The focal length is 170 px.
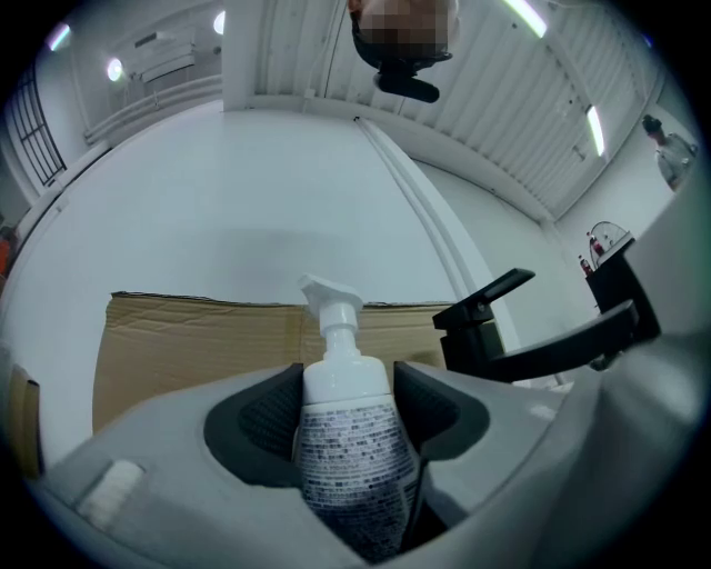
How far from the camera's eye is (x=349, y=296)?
102 mm

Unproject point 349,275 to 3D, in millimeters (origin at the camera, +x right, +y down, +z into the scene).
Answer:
(-8, -14, 259)

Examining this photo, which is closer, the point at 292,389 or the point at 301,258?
the point at 292,389

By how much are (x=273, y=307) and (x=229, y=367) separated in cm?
7.7

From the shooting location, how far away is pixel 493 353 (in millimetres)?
107

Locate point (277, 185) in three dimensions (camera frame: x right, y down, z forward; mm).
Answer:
(-185, -238, 348)

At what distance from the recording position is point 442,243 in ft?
1.141

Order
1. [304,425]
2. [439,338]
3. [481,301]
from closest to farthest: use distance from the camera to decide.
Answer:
[304,425], [481,301], [439,338]

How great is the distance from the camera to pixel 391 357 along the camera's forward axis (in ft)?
0.563

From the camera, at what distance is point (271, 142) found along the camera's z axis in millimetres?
499

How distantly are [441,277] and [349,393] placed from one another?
0.999 ft

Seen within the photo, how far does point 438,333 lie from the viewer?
199 millimetres

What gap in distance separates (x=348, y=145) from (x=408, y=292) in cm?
74.5

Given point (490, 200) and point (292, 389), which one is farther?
point (490, 200)

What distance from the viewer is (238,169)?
359mm

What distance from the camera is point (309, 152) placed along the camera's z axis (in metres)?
0.491

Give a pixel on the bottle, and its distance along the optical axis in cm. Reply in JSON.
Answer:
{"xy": [347, 439], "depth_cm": 5.3}

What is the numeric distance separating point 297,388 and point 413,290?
24.1 centimetres
